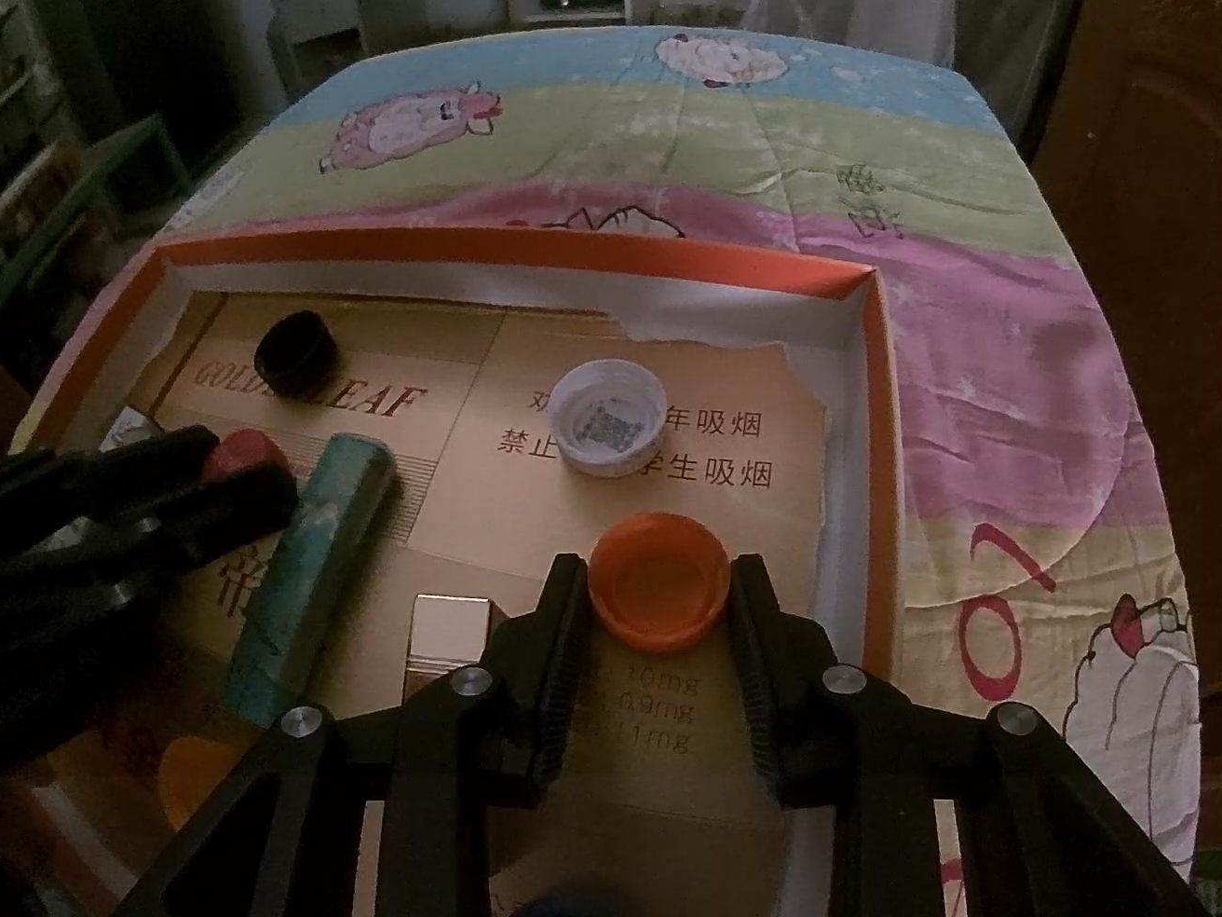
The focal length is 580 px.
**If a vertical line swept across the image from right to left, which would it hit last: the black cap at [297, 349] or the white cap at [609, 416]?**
the black cap

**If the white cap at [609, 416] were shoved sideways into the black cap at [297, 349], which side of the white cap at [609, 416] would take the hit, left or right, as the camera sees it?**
left

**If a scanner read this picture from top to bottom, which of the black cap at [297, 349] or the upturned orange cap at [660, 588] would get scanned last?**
the upturned orange cap

